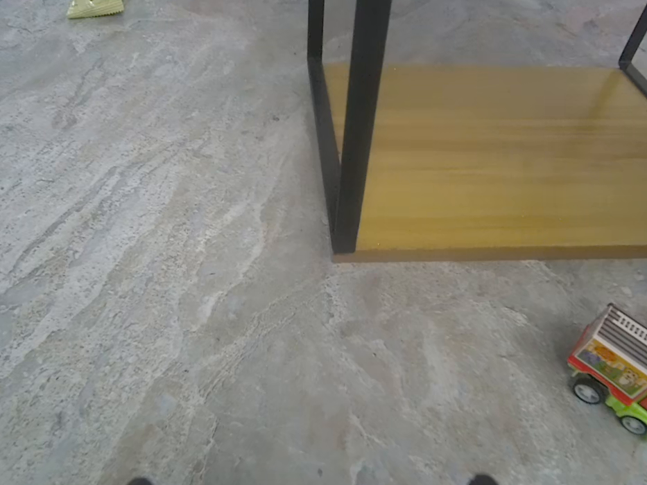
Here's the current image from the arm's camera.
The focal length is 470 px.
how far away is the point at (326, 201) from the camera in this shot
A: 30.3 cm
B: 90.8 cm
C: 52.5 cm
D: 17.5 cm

A

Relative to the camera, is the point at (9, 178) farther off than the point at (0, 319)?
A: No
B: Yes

B

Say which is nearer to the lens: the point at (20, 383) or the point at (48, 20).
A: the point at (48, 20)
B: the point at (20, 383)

B

